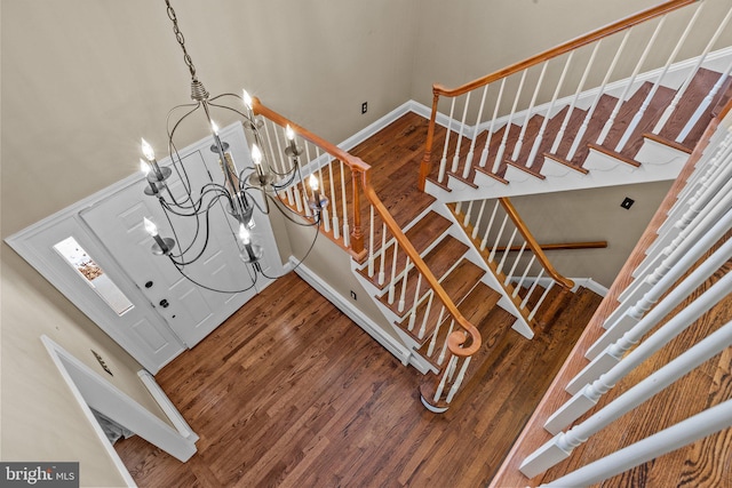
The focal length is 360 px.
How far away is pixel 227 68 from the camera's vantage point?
2834mm

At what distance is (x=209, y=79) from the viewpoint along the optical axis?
2777mm

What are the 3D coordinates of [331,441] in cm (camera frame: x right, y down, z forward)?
(-31, 176, 323)

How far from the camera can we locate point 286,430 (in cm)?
331

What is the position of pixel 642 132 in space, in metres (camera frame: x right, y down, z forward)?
(1.94, -0.79, 2.55)

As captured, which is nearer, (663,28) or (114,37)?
(114,37)

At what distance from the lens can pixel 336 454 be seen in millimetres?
3156

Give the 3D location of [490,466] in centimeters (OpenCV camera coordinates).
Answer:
(103, 186, 302)

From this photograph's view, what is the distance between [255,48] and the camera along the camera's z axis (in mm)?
2934

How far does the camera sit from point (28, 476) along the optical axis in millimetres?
1191

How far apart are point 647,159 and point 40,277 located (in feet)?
13.7

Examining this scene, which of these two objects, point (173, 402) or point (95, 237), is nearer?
point (95, 237)

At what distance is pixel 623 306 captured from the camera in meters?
1.32

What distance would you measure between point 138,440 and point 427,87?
481cm

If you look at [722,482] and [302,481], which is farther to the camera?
[302,481]

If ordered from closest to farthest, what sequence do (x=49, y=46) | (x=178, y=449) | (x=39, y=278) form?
(x=49, y=46), (x=39, y=278), (x=178, y=449)

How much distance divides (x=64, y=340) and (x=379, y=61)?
3.77 m

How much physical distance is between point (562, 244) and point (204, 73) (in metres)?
3.93

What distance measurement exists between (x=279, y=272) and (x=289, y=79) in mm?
2188

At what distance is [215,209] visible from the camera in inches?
134

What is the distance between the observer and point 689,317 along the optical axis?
0.66m

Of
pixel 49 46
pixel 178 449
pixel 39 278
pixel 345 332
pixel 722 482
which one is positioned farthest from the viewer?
pixel 345 332

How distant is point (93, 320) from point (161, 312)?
0.62 metres
